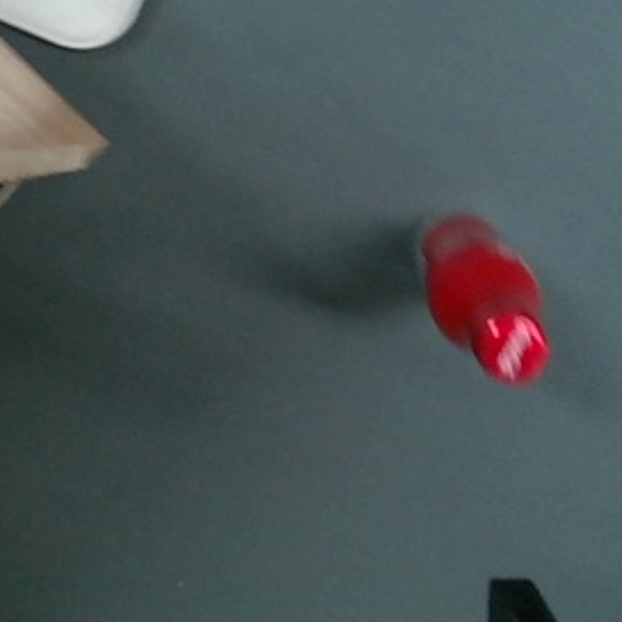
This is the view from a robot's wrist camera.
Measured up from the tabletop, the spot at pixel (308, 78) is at 0.000 m.
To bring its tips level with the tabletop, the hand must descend 0.388 m.
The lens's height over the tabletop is 0.524 m.
